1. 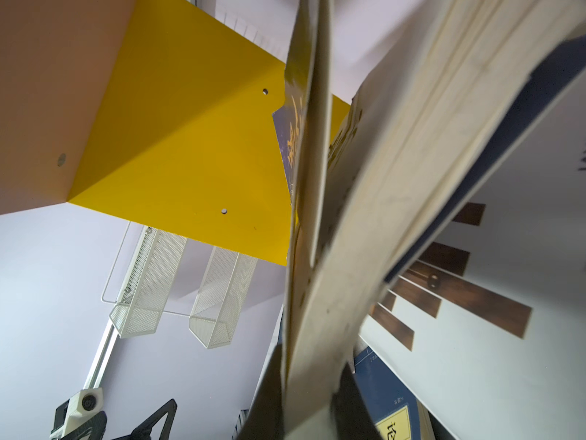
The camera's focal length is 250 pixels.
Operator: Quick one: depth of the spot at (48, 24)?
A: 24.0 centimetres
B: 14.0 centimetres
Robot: B
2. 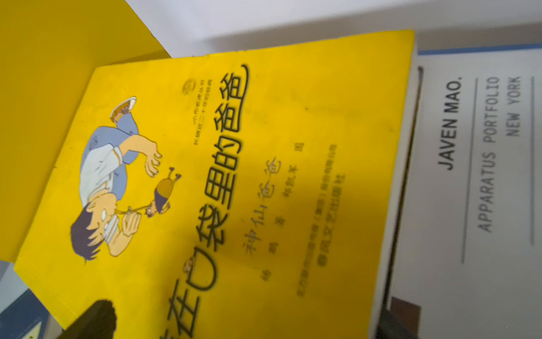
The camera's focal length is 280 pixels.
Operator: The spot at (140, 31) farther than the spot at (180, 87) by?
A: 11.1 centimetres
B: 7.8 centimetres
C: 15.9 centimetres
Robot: B
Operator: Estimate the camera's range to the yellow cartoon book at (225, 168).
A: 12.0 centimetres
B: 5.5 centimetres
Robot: A
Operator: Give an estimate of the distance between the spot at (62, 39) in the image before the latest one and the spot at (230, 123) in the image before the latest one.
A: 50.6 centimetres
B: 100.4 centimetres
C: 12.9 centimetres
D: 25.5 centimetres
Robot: C
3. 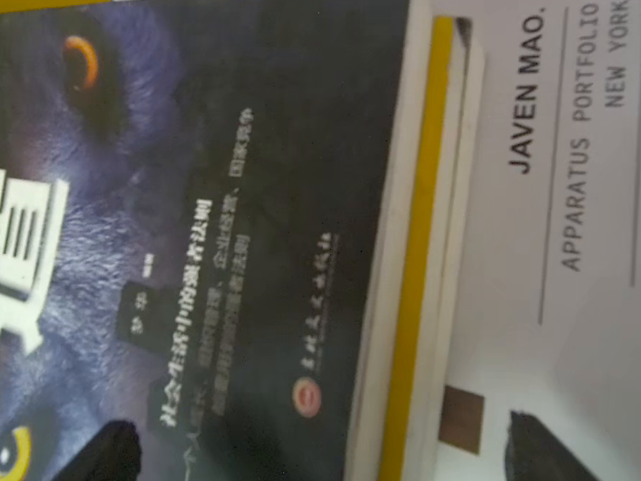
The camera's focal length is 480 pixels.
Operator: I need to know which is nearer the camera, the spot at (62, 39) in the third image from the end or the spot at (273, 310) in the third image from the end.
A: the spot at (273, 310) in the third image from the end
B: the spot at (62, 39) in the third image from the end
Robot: B
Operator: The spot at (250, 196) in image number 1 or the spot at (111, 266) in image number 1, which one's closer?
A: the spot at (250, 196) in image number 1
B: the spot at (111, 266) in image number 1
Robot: A
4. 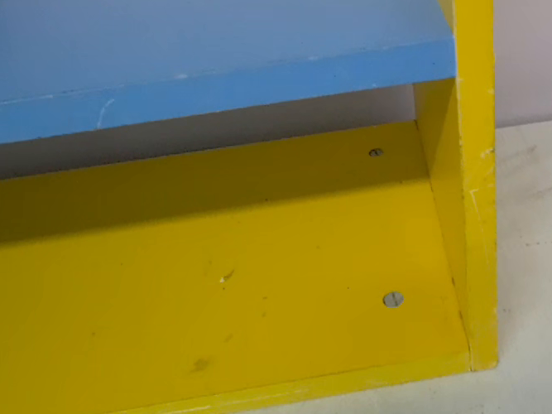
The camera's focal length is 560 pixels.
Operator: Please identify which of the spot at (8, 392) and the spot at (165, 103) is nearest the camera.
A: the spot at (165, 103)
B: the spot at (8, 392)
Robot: A
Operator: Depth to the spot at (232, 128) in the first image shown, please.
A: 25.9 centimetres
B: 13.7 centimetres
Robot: A
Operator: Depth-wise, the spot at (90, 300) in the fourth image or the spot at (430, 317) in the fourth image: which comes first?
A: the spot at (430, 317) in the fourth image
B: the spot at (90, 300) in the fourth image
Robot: A
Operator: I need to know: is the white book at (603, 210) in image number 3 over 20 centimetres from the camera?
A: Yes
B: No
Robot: B
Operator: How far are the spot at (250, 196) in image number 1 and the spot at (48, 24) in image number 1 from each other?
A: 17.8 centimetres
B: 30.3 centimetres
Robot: A
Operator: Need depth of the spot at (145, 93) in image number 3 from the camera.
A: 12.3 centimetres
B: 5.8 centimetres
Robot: A
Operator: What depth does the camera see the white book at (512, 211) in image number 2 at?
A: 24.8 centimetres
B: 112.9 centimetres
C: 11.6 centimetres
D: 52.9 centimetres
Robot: C
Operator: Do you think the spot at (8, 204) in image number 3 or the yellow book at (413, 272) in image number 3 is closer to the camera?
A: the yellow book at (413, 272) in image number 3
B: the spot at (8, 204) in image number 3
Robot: A
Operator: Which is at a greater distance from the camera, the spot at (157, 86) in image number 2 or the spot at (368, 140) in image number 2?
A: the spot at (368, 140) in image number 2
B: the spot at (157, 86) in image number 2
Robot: B
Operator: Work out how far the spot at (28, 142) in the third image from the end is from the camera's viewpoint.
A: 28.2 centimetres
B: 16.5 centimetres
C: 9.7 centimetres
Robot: B
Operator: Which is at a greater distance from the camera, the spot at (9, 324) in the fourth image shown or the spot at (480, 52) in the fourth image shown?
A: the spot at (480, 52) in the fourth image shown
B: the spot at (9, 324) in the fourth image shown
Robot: B
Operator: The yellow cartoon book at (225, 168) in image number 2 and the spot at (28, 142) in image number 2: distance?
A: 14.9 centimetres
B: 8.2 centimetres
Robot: A
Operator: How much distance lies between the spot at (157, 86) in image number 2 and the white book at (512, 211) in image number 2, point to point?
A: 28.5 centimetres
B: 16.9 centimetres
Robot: B
